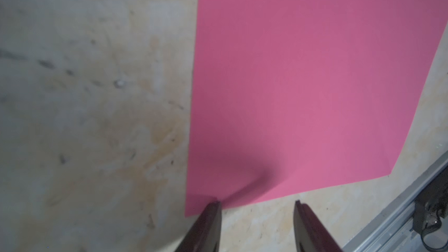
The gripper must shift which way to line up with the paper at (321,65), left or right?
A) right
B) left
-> A
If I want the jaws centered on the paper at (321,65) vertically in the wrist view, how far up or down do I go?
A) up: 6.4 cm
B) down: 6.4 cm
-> A
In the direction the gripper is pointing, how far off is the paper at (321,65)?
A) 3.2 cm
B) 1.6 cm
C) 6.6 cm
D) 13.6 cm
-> A
